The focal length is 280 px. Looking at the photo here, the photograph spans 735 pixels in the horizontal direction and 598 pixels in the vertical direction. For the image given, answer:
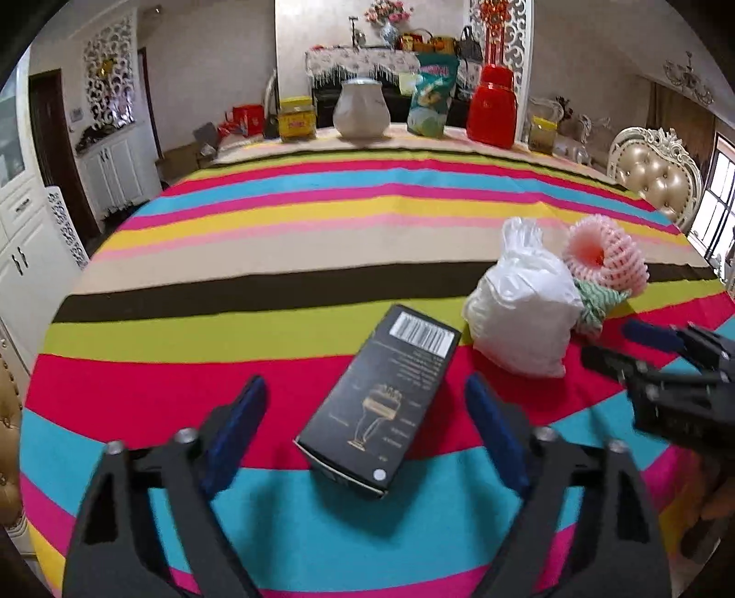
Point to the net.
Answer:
(607, 258)

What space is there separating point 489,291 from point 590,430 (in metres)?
0.12

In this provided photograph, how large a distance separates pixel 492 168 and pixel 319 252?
40.4 centimetres

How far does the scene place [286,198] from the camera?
33.3 centimetres

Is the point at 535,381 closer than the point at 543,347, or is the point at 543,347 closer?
the point at 543,347

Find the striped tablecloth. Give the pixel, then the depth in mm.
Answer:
[276, 230], 275 mm

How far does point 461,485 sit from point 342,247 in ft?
0.68

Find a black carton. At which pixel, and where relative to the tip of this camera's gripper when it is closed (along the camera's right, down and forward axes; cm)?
(381, 396), offset (0.6, 0.1, -2.5)

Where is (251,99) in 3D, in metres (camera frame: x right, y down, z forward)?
(-1.355, -2.361, 2.471)

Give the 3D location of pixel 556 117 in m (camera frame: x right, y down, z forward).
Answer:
(2.263, -2.199, 2.264)

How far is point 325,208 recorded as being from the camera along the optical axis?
12.14 inches

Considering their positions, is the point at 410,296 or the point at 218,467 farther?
the point at 410,296

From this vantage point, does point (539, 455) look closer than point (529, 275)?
Yes

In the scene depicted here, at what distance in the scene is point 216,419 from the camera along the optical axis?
0.251 ft

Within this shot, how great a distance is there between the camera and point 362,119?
505 millimetres

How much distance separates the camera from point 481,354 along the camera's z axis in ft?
0.55

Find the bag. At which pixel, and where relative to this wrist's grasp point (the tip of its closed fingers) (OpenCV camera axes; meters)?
(524, 308), offset (0.078, -0.032, -0.005)

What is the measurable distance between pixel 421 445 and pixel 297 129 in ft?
2.16

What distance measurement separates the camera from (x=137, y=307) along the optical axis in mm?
194

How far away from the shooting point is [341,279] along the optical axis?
0.718 feet

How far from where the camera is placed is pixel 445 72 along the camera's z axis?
493mm
